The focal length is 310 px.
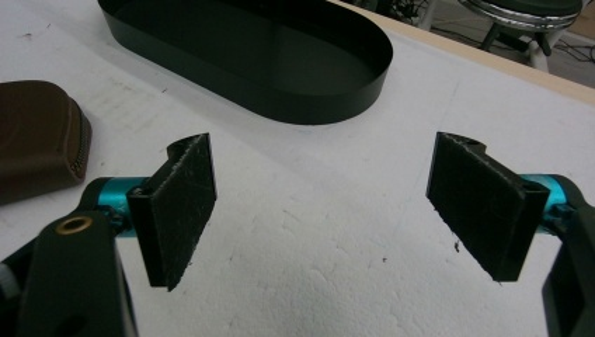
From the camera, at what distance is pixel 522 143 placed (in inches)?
9.61

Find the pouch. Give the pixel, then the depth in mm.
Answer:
(35, 138), 175 mm

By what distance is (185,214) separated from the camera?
0.086 m

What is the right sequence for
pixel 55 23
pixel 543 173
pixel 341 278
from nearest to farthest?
1. pixel 341 278
2. pixel 543 173
3. pixel 55 23

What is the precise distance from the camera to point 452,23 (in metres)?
1.740

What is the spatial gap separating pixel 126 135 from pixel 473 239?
221mm

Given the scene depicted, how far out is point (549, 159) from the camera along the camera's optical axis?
0.236m

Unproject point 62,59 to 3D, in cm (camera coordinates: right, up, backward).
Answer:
(-20.8, 9.6, -26.9)

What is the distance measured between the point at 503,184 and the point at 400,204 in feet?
0.412

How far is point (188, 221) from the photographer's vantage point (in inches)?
3.45

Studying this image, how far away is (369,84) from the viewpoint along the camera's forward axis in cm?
23.2

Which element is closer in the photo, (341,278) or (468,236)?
(468,236)

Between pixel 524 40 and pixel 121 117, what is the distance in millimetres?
2022

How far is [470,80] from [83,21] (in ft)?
1.296

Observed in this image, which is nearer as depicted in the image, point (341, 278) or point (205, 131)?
point (341, 278)

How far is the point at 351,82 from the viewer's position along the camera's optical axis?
0.913ft

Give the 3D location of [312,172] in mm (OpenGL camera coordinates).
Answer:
(10, -3, -210)

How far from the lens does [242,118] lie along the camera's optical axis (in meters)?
0.238
